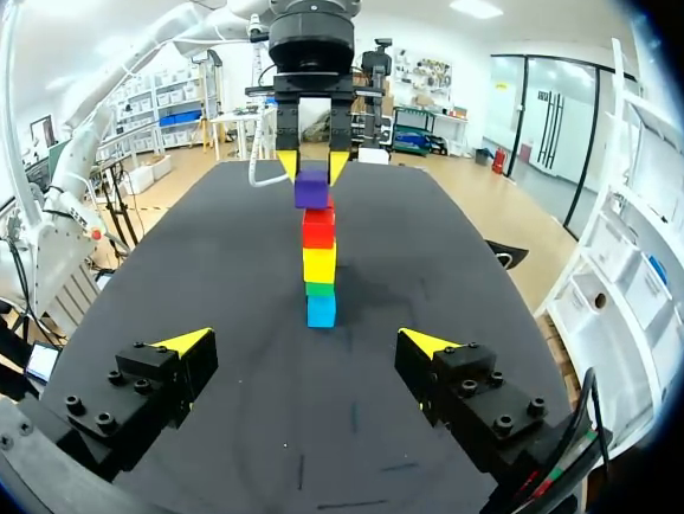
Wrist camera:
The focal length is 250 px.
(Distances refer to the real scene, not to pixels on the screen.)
Calculate the distance from the spot at pixel (376,104) to the spot at pixel (354,248). No need to be exact. Say it as you would aloud.
=> Two hundred thirty-eight centimetres.
Quick one: the spot at pixel (276,95) or the spot at pixel (411,40), which is farther out from the camera?
=> The spot at pixel (411,40).
The spot at pixel (354,248) vs the spot at pixel (420,154), which is nearer the lens?
=> The spot at pixel (354,248).
In this image, which is closer: the spot at pixel (376,104) or the spot at pixel (284,149)?
=> The spot at pixel (284,149).
At what distance from the camera does the spot at pixel (417,100) appear? No need to be exact. Say it as you would aloud.
=> Three hundred seventy-three centimetres.
Distance of the spot at pixel (417,100) relative to the spot at pixel (420,154)? No need to be exact. Say it as you would aloud.
=> One hundred ten centimetres.
